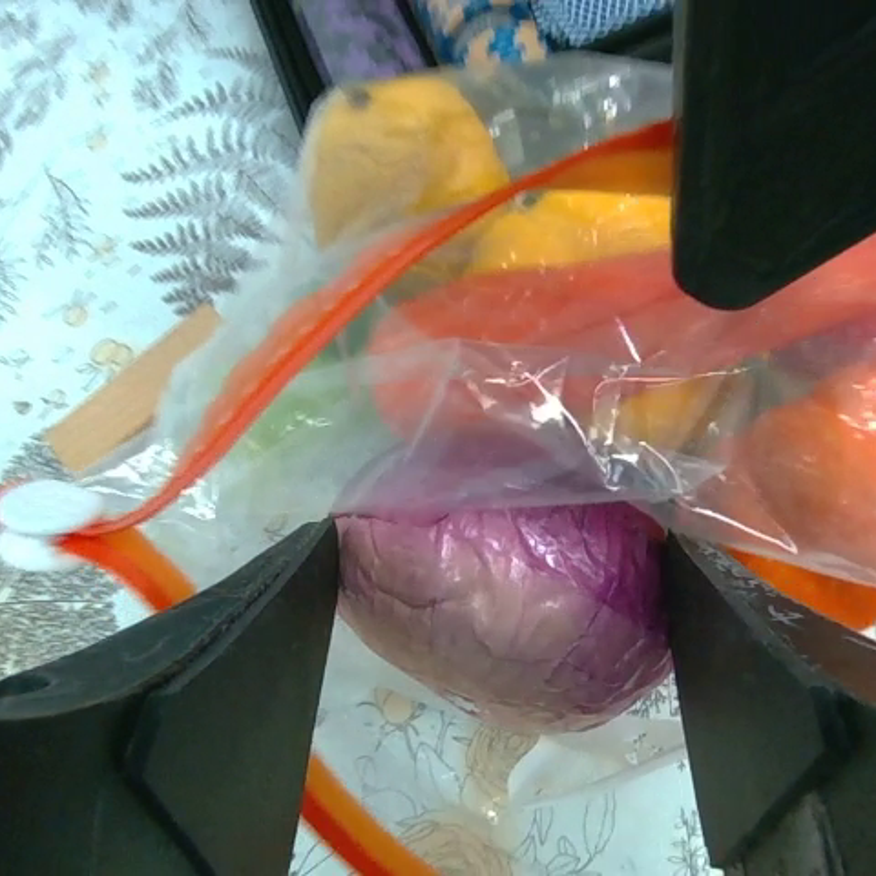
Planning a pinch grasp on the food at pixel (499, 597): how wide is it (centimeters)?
4.5 cm or so.

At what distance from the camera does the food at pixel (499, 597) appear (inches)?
The food at pixel (499, 597) sits about 5.1 in away.

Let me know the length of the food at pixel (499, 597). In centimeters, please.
around 6.5 cm

